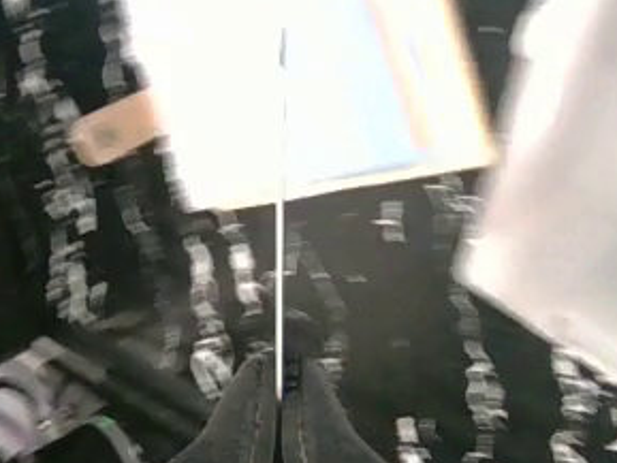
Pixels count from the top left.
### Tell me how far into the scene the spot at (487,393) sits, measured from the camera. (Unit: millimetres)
It's roughly 339 millimetres from the lens.

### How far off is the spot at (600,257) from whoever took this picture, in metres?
About 0.24 metres from the camera.

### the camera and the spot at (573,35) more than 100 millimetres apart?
Yep

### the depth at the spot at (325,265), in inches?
That's 15 inches.

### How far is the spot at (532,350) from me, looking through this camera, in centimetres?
Approximately 32 centimetres.

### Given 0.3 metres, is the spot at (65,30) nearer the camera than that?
Nope

